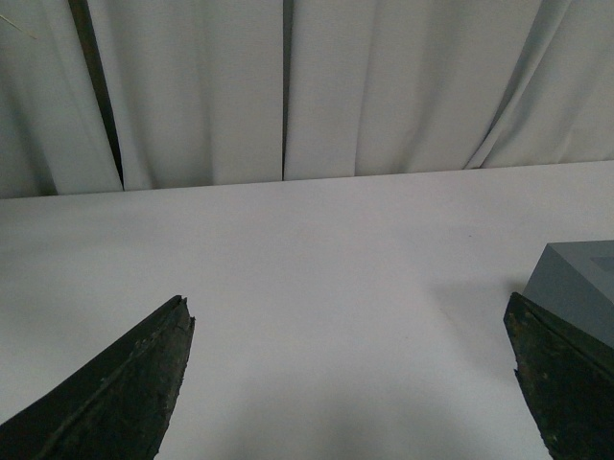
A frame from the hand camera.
[request] Find the depth of the point at column 248, row 161. Answer in inches.
[reply] 20.5 in or so.
[request] Estimate the distance between the camera and the point at column 581, row 83. Answer in inches.
[reply] The point at column 581, row 83 sits about 20.4 in away.
[request] What's the spatial distance between the point at column 248, row 161 and the point at column 550, row 270 (inches)?
[reply] About 14.7 in.
[request] Find the depth of the point at column 550, row 270. Answer in inches.
[reply] Roughly 11.9 in from the viewpoint.
[request] Guess how far the point at column 247, row 385 is from the lens. Answer in inches.
[reply] Roughly 11.4 in from the viewpoint.
[request] quick check: the point at column 136, row 402 or the point at column 192, row 76 closer to cam?
[reply] The point at column 136, row 402 is closest.
[request] From the point at column 271, row 207, how far is the point at column 136, row 402 (inches)?
[reply] About 17.0 in apart.
[request] Camera-to-point at column 271, row 207 range (inches)?
[reply] I'd estimate 19.7 in.
